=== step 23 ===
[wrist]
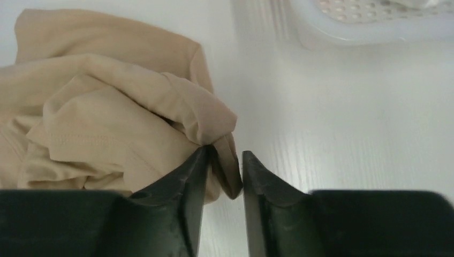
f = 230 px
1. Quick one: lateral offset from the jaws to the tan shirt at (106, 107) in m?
left: 0.084
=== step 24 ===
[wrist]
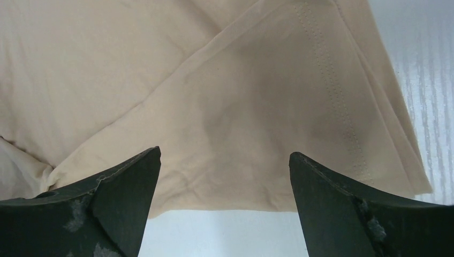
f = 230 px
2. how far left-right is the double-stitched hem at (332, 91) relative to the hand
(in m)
right: 0.075
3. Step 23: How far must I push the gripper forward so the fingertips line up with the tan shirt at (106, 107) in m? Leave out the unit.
0.035
